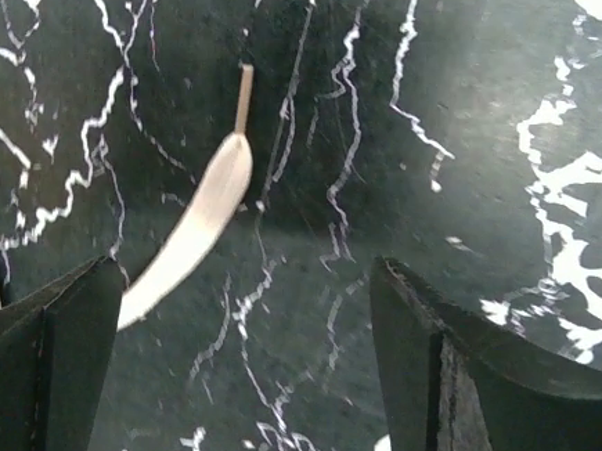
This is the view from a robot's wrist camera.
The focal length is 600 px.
Looking at this photo, what's the depth of the spot at pixel (58, 334)? Answer in centimeters. roughly 10.3cm
The spot at pixel (60, 94) from the spot at pixel (375, 172), distance? Answer in centimeters. roughly 8.7cm
Report the depth value at the spot at pixel (60, 94). Answer in centimeters. roughly 15.6cm
